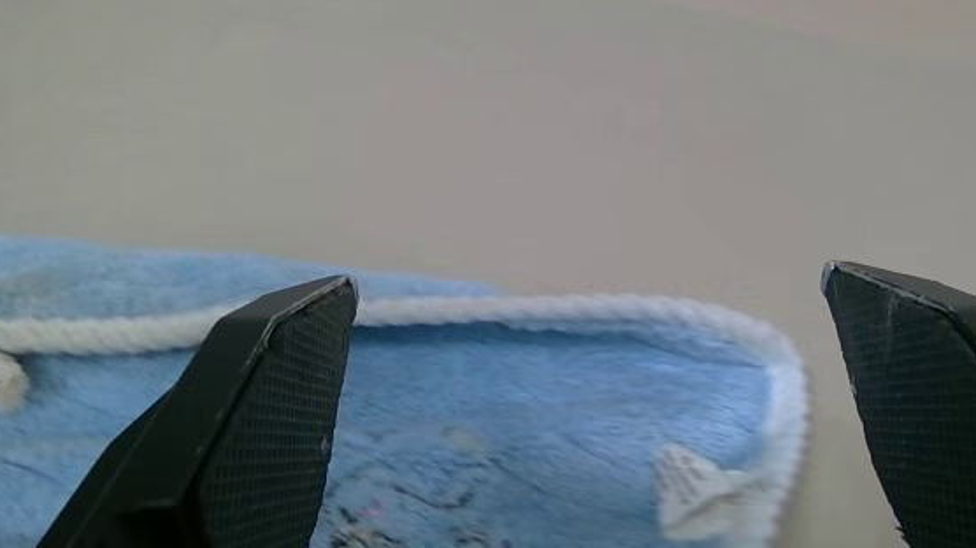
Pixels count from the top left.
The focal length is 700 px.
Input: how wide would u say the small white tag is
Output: 16 millimetres
